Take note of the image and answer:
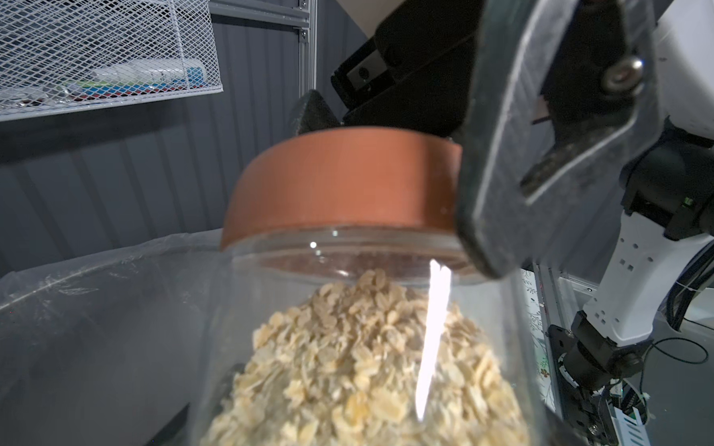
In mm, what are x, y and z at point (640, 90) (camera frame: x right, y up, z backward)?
(66, 29, -61)

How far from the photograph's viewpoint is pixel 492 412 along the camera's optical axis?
5.6 cm

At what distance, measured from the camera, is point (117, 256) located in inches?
8.13

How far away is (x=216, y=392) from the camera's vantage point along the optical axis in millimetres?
62

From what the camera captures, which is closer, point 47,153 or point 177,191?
point 47,153

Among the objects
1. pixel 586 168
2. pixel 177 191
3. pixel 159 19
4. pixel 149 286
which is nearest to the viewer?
pixel 586 168

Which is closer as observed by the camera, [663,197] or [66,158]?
[663,197]

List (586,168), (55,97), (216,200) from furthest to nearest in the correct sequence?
(216,200) → (55,97) → (586,168)

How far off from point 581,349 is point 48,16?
798mm

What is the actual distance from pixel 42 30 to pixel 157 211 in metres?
0.283

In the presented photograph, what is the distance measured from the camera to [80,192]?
0.395 meters

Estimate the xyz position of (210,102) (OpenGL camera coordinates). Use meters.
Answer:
(-0.286, 0.221, -0.535)

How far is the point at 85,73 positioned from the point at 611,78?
0.453 meters

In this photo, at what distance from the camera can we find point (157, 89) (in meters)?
0.341

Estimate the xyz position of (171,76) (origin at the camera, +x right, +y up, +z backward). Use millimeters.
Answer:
(-244, 182, -361)

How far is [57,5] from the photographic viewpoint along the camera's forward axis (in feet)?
0.926

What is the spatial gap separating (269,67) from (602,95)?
2.312 feet

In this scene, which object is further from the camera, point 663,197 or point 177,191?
point 177,191

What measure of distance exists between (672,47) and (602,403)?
0.529 m

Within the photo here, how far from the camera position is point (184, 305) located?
0.737 ft

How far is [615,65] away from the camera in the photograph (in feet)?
0.197

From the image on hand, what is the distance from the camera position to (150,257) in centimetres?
21.7

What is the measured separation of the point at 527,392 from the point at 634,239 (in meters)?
0.372
